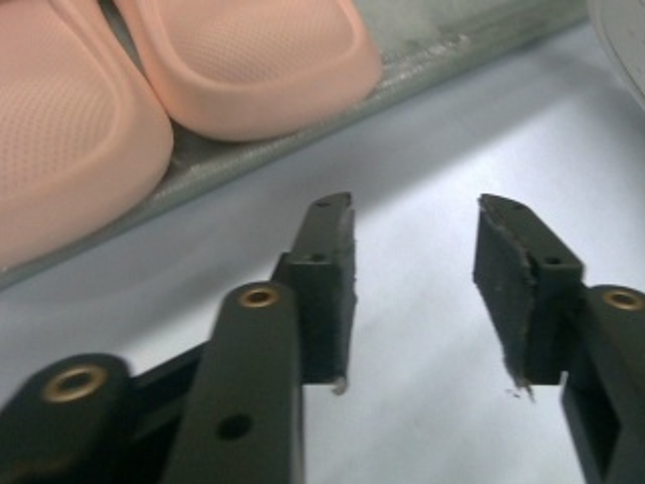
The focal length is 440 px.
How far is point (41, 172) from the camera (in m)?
0.12
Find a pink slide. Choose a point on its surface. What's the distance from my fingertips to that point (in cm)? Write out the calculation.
Where the fingertips would meet: at (424, 271), depth ≈ 11.4 cm
Pink slide: at (261, 65), depth ≈ 15.6 cm
Forward = object depth − fingertip depth = 15.6 − 11.4 = 4.2 cm
Right of the fingertips ≈ -5.5 cm
Down from the fingertips ≈ -7.1 cm
Total distance = √(forward² + right² + down²) = √(4.2² + (-5.5)² + (-7.1)²) = 9.9 cm
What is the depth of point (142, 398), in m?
0.07
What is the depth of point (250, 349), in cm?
6.5
